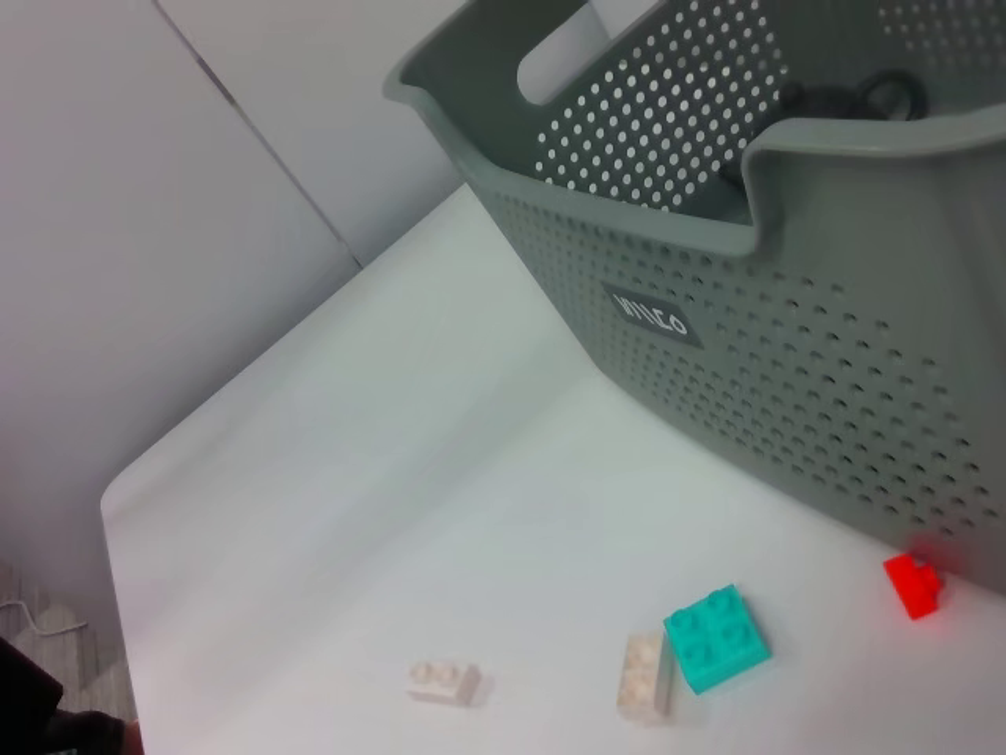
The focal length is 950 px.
- Is the small white block at (x=445, y=683) wider than a width of 0.037 meters?
[a] No
[b] Yes
- [a]
- Taking the small dark label as the reference point, is the small white block at (x=445, y=683) to the right or to the left in the picture?
[a] right
[b] left
- [b]
- State which way the teal block at (x=717, y=644) must move sideways for it to be horizontally centred in the photo.
[a] left
[b] right
- [a]
- Select down or up: on screen, which way is the small dark label from the teal block at (x=717, y=644)?
[a] up
[b] down
- [a]
- Quick check: is the teal block at (x=717, y=644) too wide for fingers that open to 0.06 meters?
[a] Yes
[b] No
- [b]
